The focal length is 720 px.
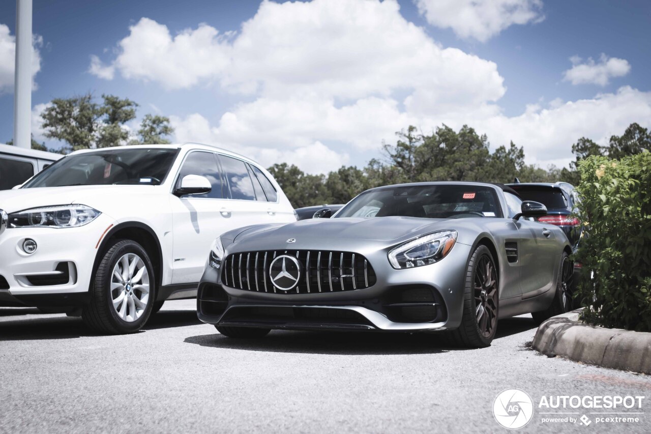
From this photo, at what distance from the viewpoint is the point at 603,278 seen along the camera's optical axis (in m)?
5.02

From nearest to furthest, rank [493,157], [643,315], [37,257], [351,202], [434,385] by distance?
1. [434,385]
2. [643,315]
3. [37,257]
4. [351,202]
5. [493,157]

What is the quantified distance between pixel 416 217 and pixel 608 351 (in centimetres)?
204

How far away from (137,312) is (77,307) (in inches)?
23.4

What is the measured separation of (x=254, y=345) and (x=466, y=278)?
5.67ft

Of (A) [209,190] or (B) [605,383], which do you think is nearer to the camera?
(B) [605,383]

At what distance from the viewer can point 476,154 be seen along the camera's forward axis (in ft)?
249

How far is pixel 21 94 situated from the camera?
18.2 metres

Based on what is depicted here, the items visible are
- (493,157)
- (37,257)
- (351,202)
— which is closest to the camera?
(37,257)

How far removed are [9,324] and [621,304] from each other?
6.00 m

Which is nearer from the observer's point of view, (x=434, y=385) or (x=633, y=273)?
(x=434, y=385)

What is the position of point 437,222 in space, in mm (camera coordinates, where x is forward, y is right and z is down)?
(5516, 863, 39)

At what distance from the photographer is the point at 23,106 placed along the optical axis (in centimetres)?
1808

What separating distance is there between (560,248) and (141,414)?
529 centimetres

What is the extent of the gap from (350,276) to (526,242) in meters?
2.18

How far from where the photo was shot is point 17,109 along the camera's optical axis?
59.3 feet

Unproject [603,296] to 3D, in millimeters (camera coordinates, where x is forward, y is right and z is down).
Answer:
(5035, 1957, 561)

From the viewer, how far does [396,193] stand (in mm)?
6770

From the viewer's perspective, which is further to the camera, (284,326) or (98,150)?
(98,150)

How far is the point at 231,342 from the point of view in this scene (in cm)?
575

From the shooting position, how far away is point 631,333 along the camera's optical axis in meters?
4.52

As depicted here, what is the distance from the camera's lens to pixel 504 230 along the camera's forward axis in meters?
6.02

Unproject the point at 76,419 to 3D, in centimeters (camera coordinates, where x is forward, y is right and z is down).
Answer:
(320, -111, 90)
